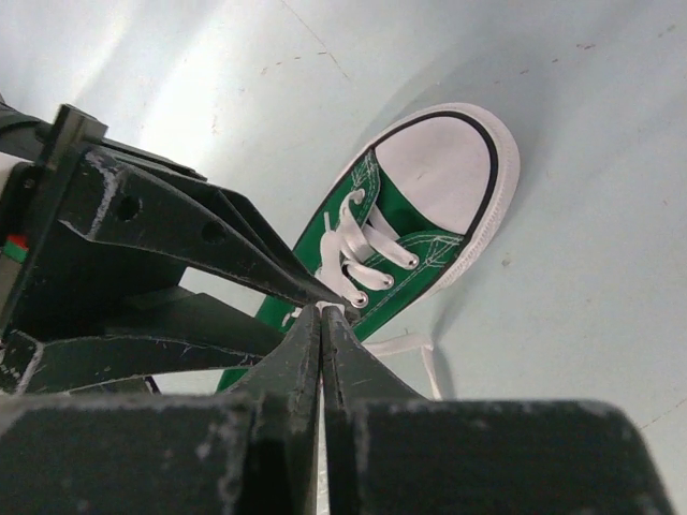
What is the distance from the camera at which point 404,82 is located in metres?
0.28

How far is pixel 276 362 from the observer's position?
97 millimetres

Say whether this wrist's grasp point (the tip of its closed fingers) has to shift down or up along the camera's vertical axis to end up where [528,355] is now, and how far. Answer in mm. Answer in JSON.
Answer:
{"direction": "down", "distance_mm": 39}

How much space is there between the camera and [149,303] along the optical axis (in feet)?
0.57

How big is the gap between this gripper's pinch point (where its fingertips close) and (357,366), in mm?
57

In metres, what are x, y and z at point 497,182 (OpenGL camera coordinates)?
(0.077, 0.037, -0.235)

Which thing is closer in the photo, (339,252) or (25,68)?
(339,252)

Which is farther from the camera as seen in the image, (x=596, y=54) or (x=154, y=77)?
(x=154, y=77)

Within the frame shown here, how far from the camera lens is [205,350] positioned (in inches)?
6.48

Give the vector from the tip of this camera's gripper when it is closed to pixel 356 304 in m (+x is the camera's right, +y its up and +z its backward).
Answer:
(0.015, -0.008, -0.107)

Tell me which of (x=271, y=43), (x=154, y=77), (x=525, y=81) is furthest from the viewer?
(x=154, y=77)

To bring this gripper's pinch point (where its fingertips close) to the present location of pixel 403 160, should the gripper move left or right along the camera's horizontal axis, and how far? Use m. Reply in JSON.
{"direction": "right", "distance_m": 0.039}

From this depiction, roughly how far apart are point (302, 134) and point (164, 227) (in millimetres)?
203

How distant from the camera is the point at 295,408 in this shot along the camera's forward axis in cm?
7.2

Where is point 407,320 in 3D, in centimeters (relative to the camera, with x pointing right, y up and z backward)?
(4.1, -4.1, -30.4)

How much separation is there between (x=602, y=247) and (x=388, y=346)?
140mm

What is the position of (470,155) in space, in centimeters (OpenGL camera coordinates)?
(6.4, 5.2, -23.5)

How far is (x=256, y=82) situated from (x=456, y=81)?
0.15m

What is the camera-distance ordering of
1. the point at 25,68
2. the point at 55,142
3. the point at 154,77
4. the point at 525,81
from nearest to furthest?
the point at 55,142 → the point at 525,81 → the point at 154,77 → the point at 25,68

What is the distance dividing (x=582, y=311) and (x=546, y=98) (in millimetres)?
117

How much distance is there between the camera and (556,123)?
0.25 metres

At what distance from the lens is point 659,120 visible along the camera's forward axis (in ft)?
0.76

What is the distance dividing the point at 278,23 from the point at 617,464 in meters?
0.34

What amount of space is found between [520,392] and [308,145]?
20.8cm

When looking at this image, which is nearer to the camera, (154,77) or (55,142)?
(55,142)

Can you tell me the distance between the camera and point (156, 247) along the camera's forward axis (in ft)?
0.45

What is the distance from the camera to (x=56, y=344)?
0.12 metres
